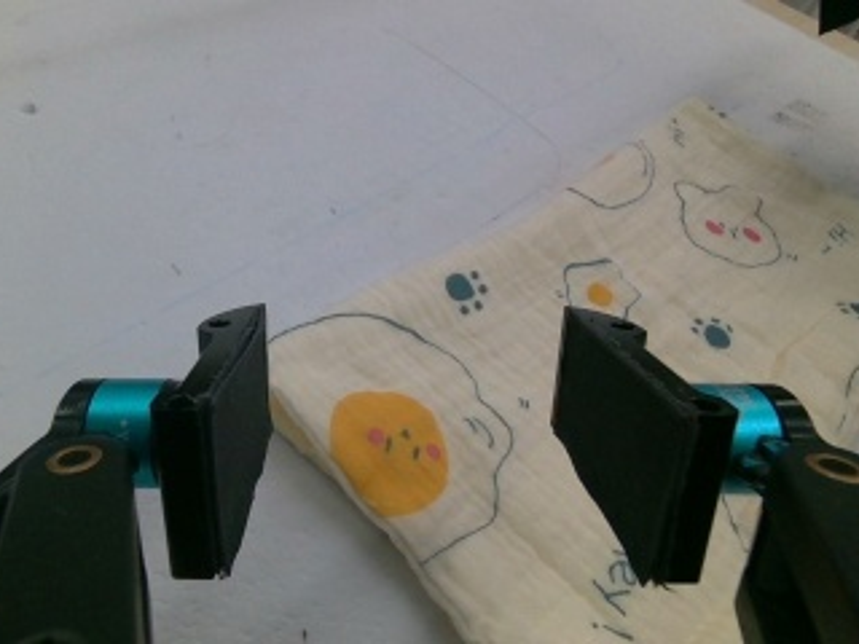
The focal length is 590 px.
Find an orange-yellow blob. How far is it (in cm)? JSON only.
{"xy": [387, 436], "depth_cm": 16.3}
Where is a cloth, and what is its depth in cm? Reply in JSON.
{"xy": [693, 240], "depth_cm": 26.1}
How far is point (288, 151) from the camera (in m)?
0.245
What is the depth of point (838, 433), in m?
0.210
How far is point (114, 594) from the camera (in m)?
0.050
